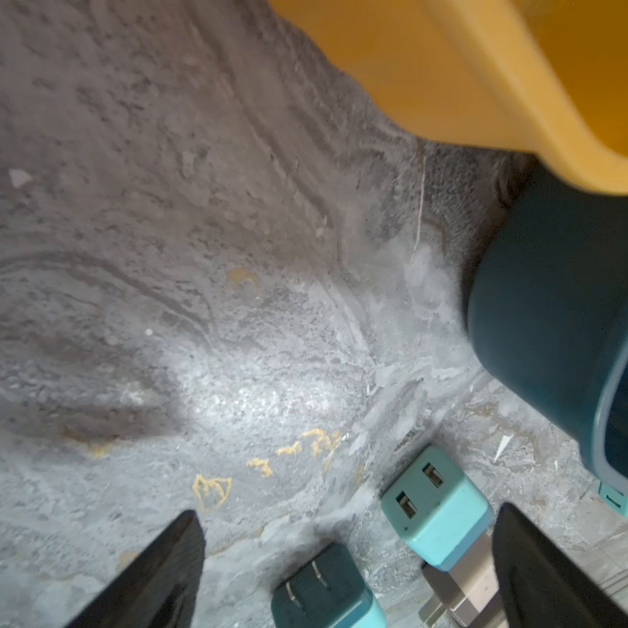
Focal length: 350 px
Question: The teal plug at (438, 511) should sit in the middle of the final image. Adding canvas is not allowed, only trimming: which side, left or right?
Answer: left

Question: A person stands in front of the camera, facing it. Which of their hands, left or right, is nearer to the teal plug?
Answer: left

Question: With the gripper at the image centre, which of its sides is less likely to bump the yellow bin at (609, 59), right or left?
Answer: left

